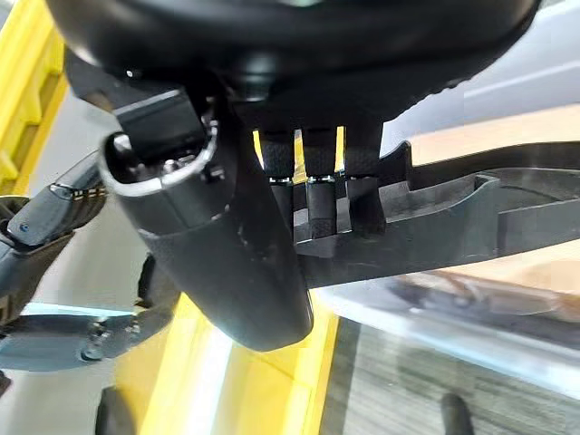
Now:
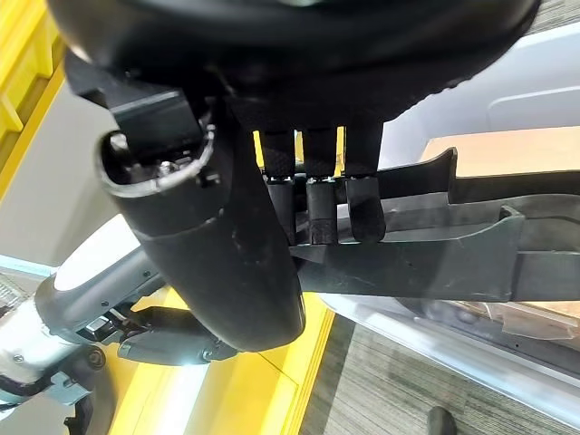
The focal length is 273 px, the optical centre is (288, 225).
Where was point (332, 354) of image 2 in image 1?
[341, 356]
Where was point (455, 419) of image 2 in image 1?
[466, 403]
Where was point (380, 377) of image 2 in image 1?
[389, 372]
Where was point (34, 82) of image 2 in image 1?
[29, 131]
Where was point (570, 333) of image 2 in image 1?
[550, 306]
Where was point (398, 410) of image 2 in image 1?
[411, 401]
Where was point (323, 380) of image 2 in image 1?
[335, 382]
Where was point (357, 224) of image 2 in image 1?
moved
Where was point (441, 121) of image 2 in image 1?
[412, 123]
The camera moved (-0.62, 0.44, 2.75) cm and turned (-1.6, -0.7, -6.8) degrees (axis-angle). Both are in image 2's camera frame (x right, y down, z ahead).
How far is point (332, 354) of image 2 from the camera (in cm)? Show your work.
Same point in image 1: (341, 356)
Lens distortion: small
With the camera's turn undone = (341, 356) rotated by (1.6, 0.7, 6.8) degrees = (328, 352)
Disparity in x = 328 - 332 = -4 px, too small to triangulate
Estimated depth ≈ 94.4 cm
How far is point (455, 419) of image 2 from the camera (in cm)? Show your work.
Same point in image 1: (466, 403)
Lens distortion: small
With the camera's turn undone = (466, 403) rotated by (1.6, 0.7, 6.8) degrees = (446, 413)
Disparity in x = 446 - 455 = -9 px, too small to triangulate
Estimated depth ≈ 64.5 cm
